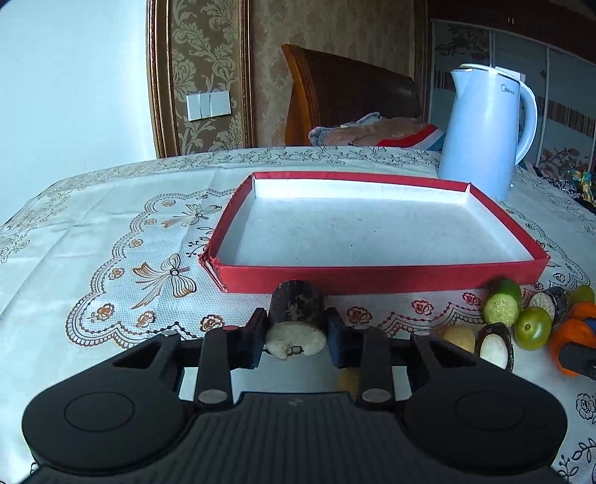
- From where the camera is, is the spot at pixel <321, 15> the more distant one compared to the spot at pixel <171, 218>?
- Yes
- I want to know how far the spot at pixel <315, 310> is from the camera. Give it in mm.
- 142 millimeters
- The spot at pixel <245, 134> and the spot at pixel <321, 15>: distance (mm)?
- 881 millimeters
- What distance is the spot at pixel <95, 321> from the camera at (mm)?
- 181 millimeters
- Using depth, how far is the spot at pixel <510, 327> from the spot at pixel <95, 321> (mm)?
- 338 millimeters
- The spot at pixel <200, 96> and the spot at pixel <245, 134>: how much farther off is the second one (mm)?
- 222 millimeters
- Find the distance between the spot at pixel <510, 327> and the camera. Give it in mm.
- 169 millimeters
